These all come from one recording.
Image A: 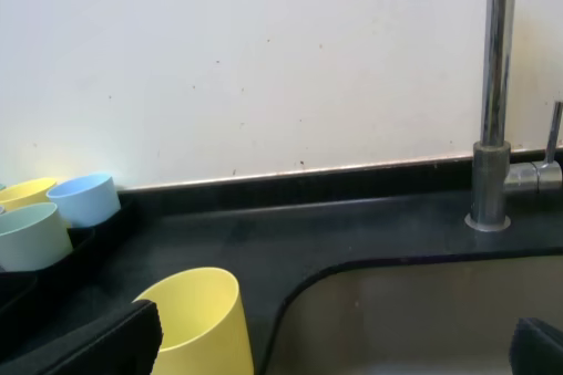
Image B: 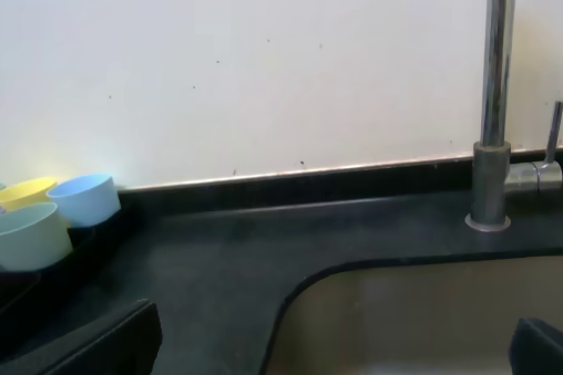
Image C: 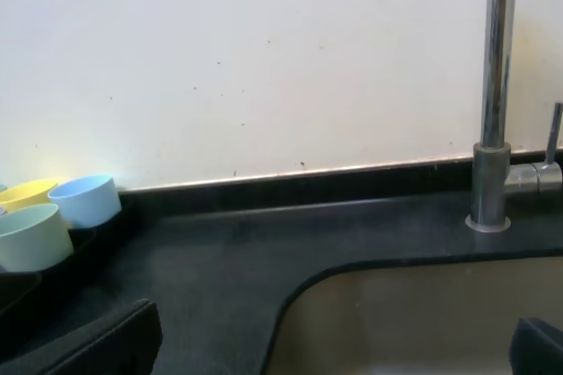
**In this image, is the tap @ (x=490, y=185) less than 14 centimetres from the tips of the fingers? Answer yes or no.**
no

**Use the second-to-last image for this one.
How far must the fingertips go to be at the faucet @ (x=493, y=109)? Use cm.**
32.9 centimetres

